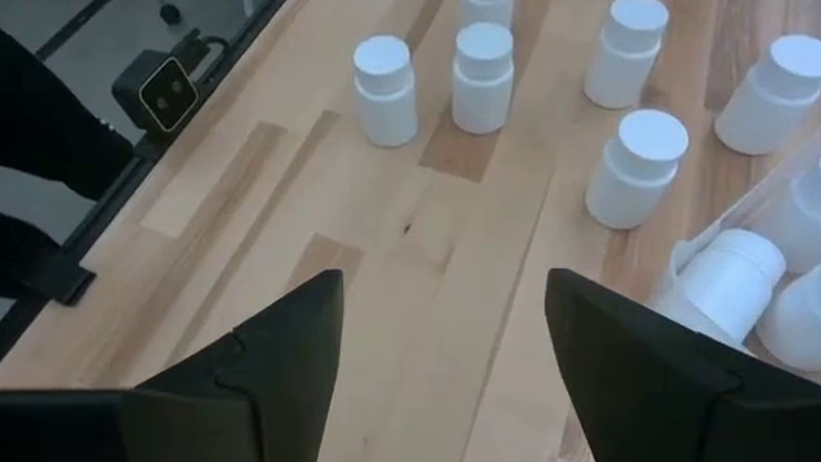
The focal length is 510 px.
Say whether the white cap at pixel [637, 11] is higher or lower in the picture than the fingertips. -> higher
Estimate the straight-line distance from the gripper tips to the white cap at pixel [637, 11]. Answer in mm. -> 290
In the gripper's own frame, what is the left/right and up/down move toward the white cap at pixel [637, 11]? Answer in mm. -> 141 to the right; 56 up
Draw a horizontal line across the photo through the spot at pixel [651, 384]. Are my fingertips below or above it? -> above
